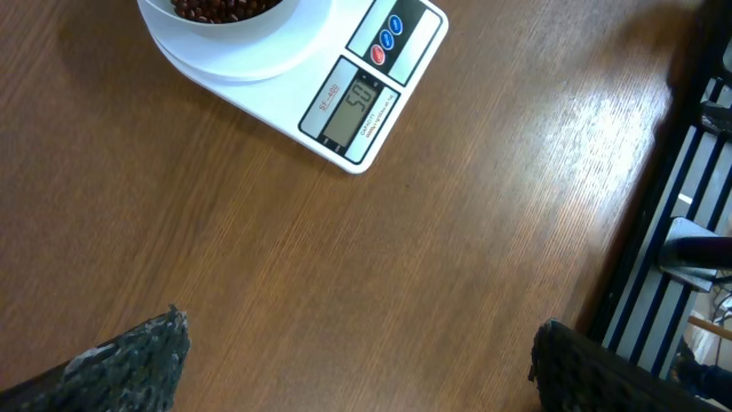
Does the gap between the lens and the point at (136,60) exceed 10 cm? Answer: yep
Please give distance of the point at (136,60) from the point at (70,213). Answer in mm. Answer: 131
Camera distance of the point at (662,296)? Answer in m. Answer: 0.300
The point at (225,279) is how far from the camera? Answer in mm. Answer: 288
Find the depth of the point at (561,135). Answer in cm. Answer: 31.9
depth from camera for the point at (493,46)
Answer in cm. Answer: 31.9
